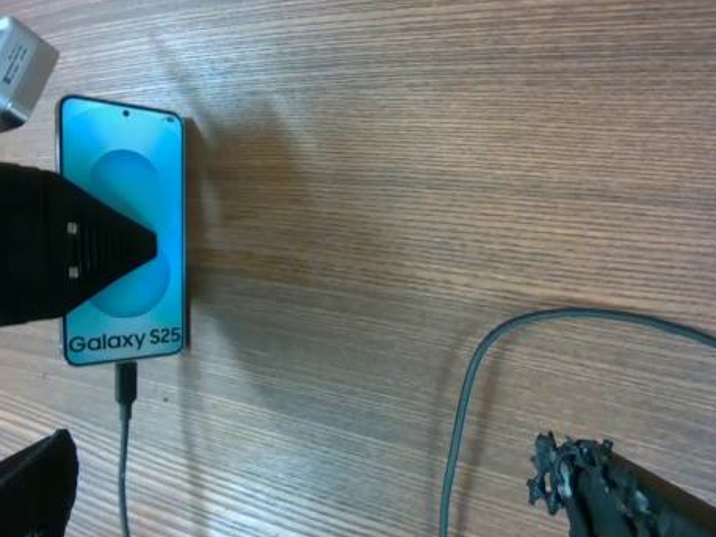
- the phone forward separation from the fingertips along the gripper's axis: 200 mm
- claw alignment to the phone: Left by 106 mm / up by 22 mm
